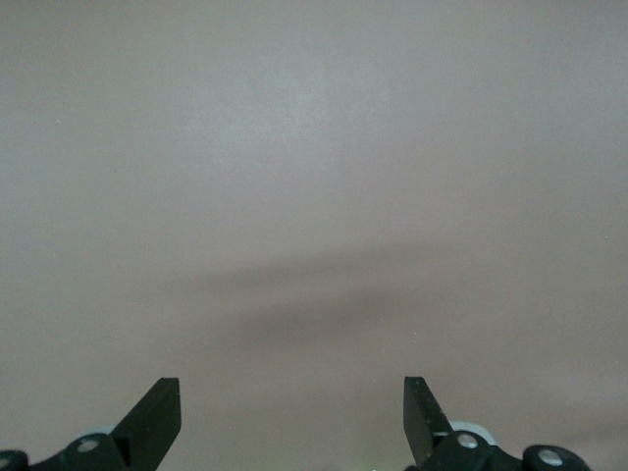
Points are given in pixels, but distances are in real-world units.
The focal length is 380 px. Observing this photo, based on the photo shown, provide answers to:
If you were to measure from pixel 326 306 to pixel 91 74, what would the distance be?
0.473 m

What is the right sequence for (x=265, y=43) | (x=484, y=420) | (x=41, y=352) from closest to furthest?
(x=265, y=43)
(x=41, y=352)
(x=484, y=420)

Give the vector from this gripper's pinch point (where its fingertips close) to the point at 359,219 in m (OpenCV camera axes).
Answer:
(0.075, -0.093, 0.410)

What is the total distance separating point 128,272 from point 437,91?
1.739ft

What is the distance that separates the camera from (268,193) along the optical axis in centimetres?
56.1

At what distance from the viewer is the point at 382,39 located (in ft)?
1.742

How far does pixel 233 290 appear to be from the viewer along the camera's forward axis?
0.585 meters

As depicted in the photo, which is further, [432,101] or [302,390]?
[302,390]

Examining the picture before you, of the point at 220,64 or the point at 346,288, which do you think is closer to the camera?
the point at 220,64

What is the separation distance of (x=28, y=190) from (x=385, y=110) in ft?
1.731

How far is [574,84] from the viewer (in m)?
0.555

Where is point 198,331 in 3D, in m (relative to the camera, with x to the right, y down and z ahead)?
(-0.185, 0.143, 0.594)

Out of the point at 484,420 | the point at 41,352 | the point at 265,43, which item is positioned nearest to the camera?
the point at 265,43

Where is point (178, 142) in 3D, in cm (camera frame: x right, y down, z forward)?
(-19.9, -13.9, 54.3)

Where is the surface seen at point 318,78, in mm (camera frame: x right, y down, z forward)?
(2, -229, 536)

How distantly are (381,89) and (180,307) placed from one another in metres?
0.443

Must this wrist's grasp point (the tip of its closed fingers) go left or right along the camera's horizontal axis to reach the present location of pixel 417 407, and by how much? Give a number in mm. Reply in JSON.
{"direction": "right", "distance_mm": 44}

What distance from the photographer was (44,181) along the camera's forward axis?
21.37 inches

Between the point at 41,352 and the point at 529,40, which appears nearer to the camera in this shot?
the point at 529,40

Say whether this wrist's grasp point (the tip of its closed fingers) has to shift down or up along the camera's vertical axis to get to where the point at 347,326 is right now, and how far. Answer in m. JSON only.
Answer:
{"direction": "down", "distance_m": 0.075}

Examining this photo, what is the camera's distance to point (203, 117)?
53.8cm

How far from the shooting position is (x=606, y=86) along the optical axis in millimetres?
558

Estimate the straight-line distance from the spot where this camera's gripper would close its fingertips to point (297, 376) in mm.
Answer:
478

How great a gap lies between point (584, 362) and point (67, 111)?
896 mm

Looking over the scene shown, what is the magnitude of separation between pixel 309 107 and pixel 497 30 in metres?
0.289

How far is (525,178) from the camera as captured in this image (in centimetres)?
57.6

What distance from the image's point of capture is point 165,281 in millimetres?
577
